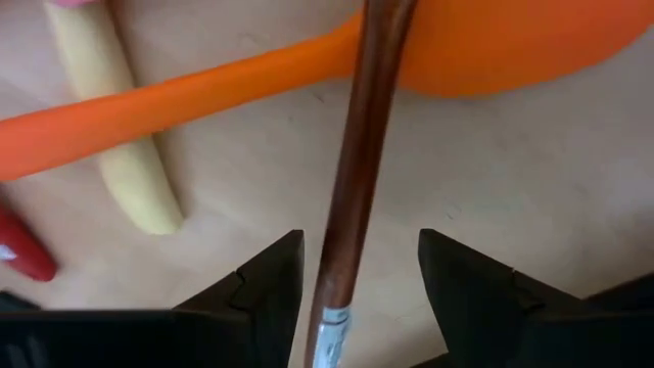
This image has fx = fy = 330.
Give me the range from the camera to the pale yellow handle at 140,184. Report lengths in cm. Format: JSON
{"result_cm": 10.9}
Is the point at 27,267 nearer the camera than the slim brown spoon at 360,153, or is it the reverse? Format: JSON
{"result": "slim brown spoon at 360,153"}
From this vantage point, how far off is the orange spoon at 308,76 (cm)? Format: JSON
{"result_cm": 7.8}
